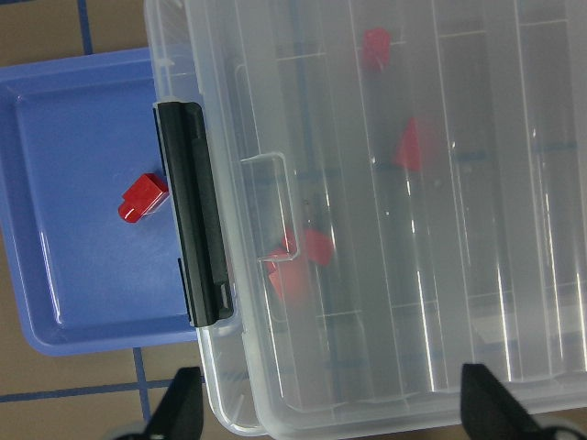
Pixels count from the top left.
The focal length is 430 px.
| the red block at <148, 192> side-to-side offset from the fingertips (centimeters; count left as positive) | 17.6 |
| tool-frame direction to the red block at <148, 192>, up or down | up |
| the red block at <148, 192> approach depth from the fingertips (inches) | 12.3 |
